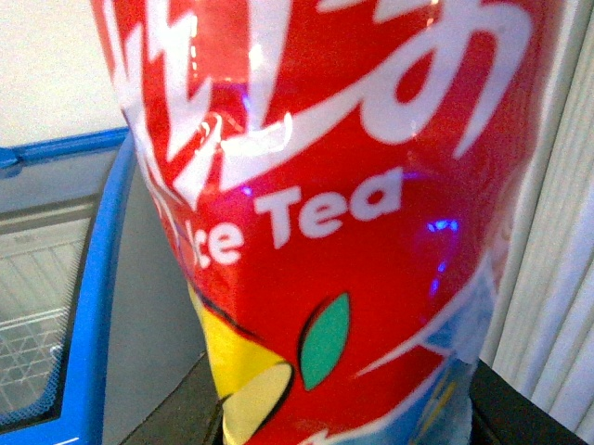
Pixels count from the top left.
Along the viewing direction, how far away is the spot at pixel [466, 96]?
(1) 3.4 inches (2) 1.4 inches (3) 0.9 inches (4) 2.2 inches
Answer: 4
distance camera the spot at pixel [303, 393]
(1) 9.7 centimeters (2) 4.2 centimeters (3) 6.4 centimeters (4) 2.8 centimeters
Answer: 3
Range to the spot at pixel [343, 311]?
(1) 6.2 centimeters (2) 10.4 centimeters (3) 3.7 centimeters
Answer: 1
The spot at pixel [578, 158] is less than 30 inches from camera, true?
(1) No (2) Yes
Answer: 2
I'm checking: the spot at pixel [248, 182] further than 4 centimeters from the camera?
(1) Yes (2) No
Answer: 1
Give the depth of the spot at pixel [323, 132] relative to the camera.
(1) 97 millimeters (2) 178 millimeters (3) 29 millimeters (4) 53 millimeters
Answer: 4
